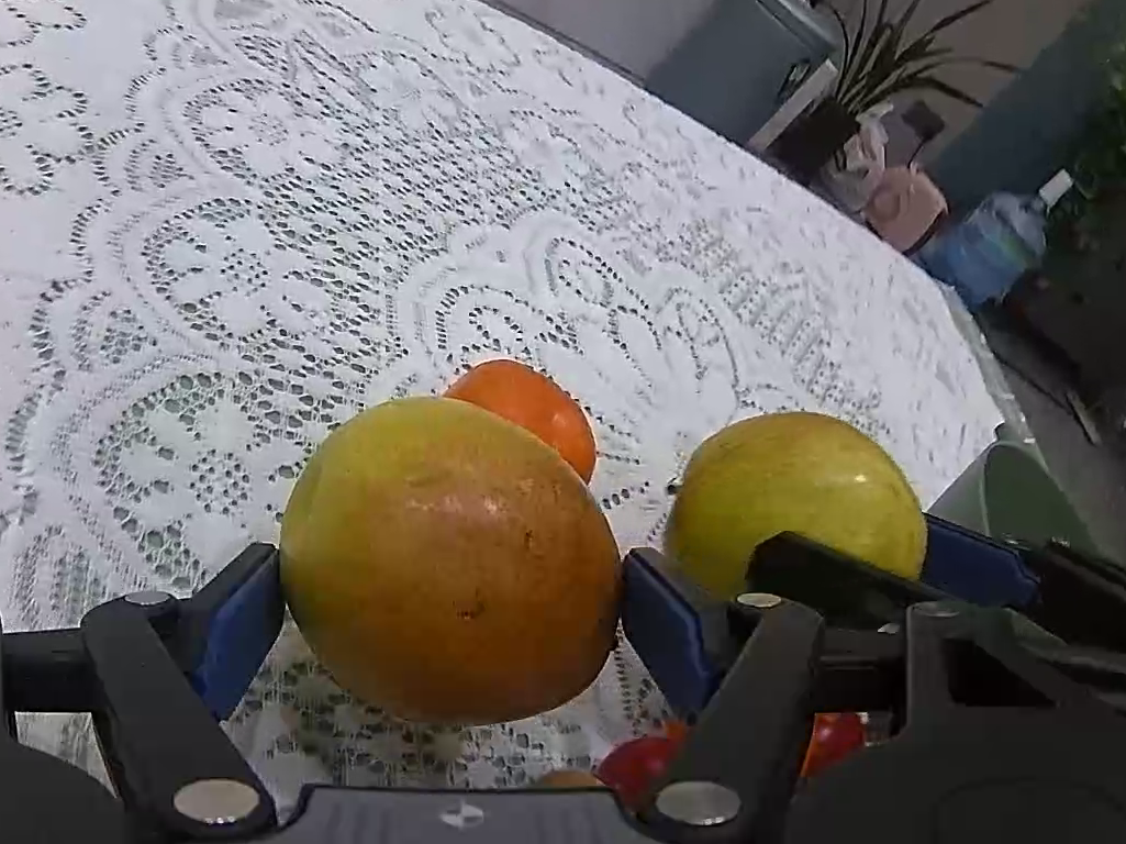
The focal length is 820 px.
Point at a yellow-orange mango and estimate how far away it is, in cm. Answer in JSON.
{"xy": [444, 569], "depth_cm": 12.3}
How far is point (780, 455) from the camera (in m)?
0.188
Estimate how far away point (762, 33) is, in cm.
146.9
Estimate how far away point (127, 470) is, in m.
0.185
